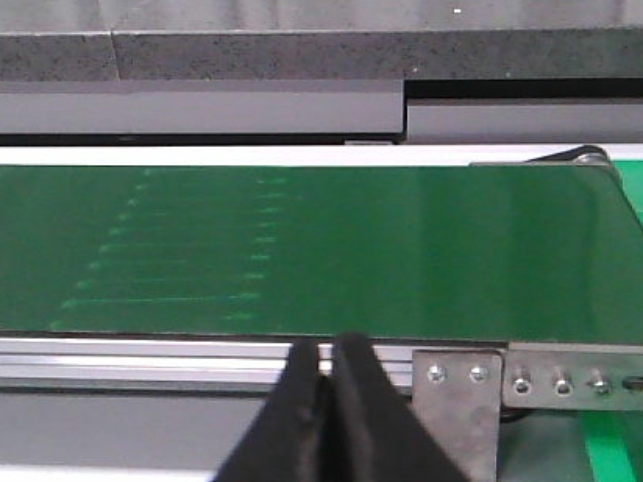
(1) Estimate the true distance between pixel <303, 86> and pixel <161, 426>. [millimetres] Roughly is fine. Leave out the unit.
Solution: 322
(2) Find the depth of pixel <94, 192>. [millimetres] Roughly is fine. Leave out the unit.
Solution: 413
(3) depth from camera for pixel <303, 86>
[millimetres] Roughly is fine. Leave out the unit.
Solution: 604
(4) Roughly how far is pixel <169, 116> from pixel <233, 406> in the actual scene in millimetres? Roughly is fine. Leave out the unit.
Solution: 317
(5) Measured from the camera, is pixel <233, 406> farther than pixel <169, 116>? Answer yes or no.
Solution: no
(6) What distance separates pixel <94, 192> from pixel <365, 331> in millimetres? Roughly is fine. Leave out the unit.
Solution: 187
